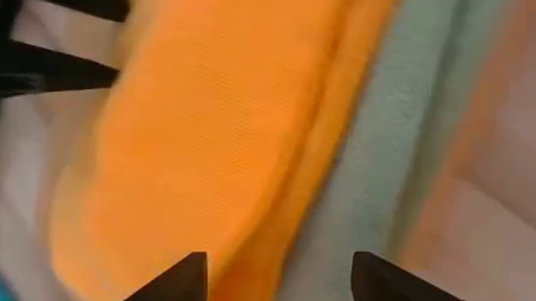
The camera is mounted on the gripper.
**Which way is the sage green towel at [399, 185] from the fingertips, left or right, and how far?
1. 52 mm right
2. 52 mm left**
1

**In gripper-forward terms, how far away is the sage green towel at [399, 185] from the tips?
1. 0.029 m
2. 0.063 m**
2

